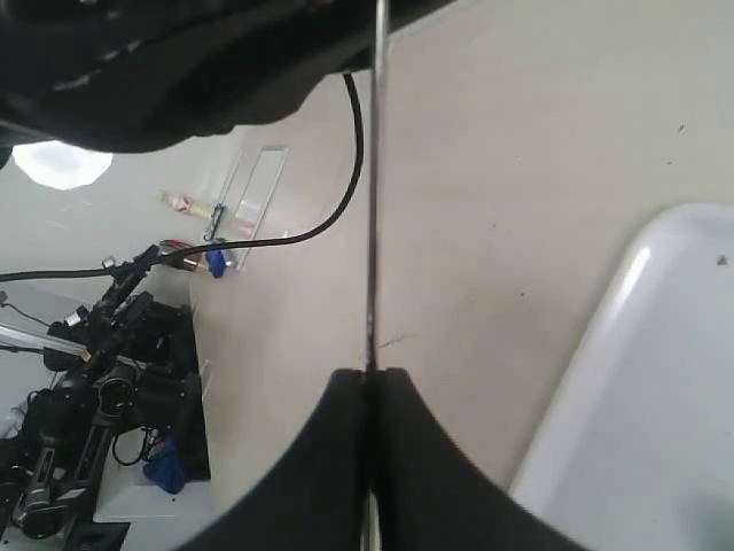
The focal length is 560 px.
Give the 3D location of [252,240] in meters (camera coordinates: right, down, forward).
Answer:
(-0.243, -0.028, 1.221)

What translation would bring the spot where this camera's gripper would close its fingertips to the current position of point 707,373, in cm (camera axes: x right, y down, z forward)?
(14.0, 1.6, 11.6)

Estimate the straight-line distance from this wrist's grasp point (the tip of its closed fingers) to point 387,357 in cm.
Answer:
37.8

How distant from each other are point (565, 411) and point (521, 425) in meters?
0.041

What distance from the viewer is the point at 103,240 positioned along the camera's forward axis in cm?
202.7

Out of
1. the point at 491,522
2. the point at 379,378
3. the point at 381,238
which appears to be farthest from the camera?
the point at 381,238

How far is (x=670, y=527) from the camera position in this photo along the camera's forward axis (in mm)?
227

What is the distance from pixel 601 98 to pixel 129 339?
98.4cm

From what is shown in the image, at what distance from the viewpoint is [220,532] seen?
2.52 inches

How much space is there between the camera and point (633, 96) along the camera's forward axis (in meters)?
0.340

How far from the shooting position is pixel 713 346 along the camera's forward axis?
238 millimetres

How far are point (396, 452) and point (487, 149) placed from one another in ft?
1.356

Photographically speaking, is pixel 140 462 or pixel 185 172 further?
pixel 185 172

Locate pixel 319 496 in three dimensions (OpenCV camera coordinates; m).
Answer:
(-0.006, 0.031, 0.072)

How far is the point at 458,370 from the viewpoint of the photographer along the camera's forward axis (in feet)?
1.295

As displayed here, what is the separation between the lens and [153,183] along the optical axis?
2.059 meters

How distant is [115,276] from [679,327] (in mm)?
1623

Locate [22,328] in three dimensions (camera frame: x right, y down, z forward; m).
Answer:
(-0.805, 0.177, 1.342)

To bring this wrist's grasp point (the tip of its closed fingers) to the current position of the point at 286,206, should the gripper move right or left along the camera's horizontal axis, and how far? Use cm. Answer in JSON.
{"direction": "left", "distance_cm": 15.2}

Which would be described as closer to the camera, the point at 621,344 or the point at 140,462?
the point at 621,344

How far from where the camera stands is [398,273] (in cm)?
53.5

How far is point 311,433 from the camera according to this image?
8.9cm

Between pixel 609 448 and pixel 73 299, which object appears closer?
pixel 609 448

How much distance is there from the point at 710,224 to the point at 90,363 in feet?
3.575

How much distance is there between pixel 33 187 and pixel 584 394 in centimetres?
210.3

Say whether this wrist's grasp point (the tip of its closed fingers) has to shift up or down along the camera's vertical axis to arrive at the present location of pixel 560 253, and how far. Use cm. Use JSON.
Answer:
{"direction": "up", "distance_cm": 3.4}

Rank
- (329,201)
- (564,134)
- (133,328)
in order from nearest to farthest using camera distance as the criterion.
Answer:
(564,134) < (329,201) < (133,328)
